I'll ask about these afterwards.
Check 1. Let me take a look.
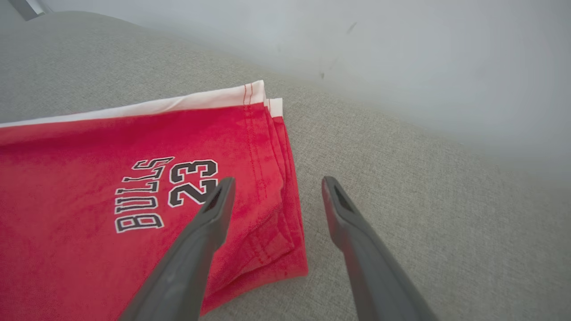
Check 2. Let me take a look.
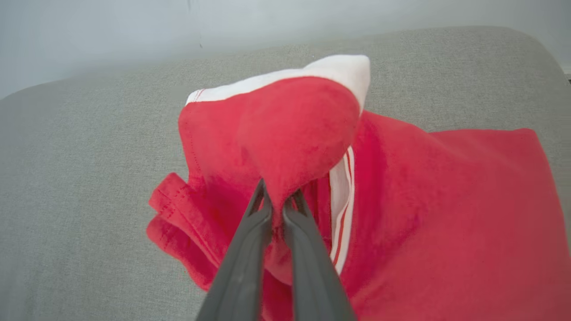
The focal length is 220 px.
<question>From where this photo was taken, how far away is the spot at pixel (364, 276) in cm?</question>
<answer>17.0</answer>
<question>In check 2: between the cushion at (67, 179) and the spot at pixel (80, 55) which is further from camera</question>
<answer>spot at pixel (80, 55)</answer>
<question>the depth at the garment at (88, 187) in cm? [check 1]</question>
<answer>13.8</answer>
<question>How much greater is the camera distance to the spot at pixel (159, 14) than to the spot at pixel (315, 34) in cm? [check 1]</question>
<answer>13.0</answer>
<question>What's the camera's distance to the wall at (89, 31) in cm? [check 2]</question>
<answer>46.0</answer>
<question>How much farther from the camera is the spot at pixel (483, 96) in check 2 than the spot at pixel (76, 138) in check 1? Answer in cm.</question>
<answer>8.0</answer>
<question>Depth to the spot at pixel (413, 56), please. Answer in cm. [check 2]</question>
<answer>25.3</answer>
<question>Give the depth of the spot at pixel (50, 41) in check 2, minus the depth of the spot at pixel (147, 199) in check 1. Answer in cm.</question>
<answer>35.3</answer>
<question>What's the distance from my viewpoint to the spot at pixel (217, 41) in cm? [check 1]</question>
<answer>43.2</answer>
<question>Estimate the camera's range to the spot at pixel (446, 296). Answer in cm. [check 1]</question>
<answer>12.0</answer>
